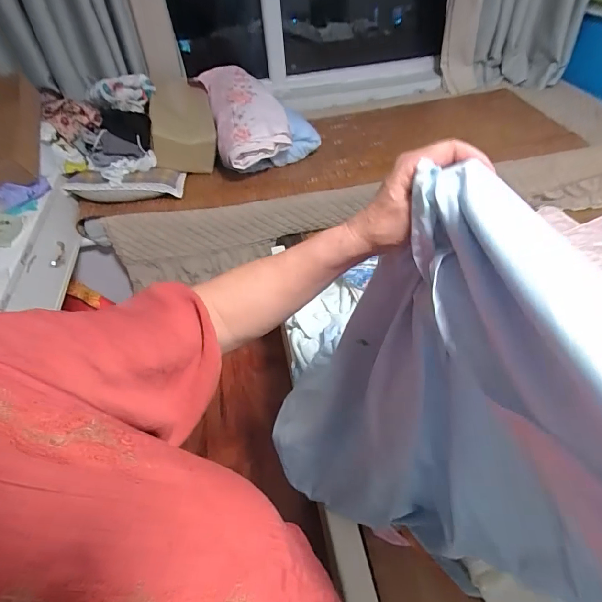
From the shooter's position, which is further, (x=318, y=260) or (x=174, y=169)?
(x=174, y=169)

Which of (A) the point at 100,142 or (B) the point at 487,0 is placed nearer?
(A) the point at 100,142

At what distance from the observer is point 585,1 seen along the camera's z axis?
57.27 inches

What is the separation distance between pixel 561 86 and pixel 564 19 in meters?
0.24

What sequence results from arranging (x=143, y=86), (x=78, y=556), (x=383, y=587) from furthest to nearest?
(x=143, y=86), (x=383, y=587), (x=78, y=556)

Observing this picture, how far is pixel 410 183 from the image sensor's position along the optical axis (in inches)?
12.93

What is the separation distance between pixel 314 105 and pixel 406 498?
1.74 meters

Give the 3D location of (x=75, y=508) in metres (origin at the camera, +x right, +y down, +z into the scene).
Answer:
(-0.120, 0.111, 0.205)

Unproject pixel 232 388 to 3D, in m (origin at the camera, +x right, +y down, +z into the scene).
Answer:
(-0.298, 0.379, 1.664)

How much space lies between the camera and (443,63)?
68.27 inches

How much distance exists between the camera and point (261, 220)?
4.236ft

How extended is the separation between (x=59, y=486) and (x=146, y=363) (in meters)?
0.13

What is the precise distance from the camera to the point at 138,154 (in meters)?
1.29

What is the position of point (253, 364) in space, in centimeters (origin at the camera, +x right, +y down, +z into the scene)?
(-20.4, 27.4, 164.4)

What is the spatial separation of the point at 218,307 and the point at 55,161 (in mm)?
1159

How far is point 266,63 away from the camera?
202.6 cm

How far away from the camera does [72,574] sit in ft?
0.61

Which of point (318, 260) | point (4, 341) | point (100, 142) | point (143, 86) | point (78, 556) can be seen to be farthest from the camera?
point (143, 86)

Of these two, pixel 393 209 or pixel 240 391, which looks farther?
pixel 240 391

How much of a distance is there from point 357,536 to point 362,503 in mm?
90

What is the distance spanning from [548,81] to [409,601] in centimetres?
197.1

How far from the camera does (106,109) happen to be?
1.31 meters

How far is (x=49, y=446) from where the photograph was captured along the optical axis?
0.707ft
